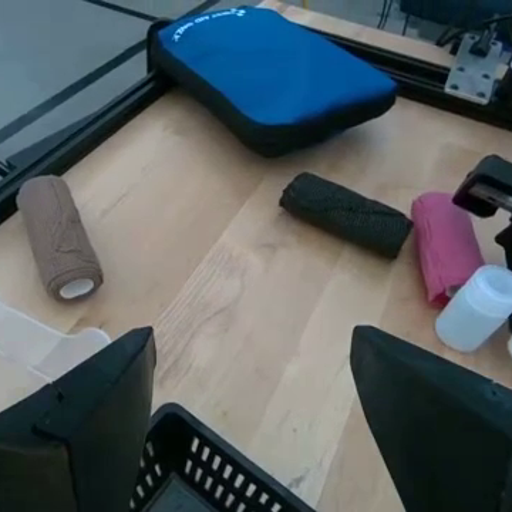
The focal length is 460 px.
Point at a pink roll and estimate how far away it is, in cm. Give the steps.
Location: (451, 258)
Edges: (418, 253), (475, 240)
Span in pixels = sqrt((475 - 418)^2 + (253 - 240)^2) = 58 px
Physical span ≈ 4.3 cm
Distance from the camera = focal length * physical span / span in pixels = 460 * 4.3 / 58 = 34.1 cm
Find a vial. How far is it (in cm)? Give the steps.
Location: (488, 297)
Edges: (446, 345), (511, 272)
Span in pixels = sqrt((511 - 446)^2 + (345 - 272)^2) = 98 px
Physical span ≈ 6.5 cm
Distance from the camera = focal length * physical span / span in pixels = 460 * 6.5 / 98 = 30.5 cm
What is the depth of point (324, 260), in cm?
37.0
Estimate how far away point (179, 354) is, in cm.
30.6
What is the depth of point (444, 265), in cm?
33.8
